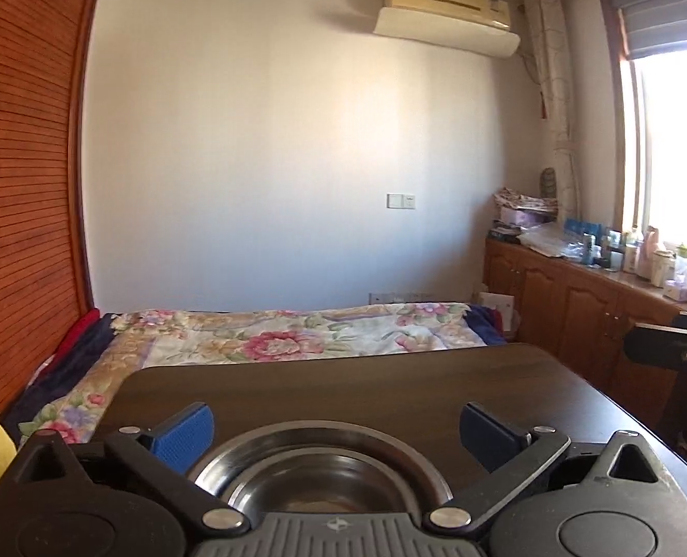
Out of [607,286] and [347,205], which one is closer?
[607,286]

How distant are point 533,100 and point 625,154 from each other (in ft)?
2.807

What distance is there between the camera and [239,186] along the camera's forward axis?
2.020 meters

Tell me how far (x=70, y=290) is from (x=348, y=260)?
1.512 meters

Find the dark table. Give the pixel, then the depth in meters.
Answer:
(362, 383), 0.495 meters

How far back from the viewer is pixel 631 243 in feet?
4.748

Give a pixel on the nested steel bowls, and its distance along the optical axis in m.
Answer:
(320, 481), 0.255 m

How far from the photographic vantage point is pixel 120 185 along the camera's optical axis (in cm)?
188.2

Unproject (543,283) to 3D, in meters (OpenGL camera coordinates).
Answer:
(1.005, -0.006, -1.769)

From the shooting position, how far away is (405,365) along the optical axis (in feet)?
1.789

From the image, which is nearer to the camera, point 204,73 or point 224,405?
point 224,405

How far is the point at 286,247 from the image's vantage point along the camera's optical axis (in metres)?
2.146

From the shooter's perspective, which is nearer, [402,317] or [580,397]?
[580,397]

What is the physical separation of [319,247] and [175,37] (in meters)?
1.533

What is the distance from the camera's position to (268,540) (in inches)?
2.04

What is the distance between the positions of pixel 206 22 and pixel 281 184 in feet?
3.622

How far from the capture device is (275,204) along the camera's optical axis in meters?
2.082

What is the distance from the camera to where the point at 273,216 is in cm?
209.5

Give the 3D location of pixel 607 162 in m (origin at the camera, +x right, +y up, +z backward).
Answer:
(1.402, 0.663, -1.647)
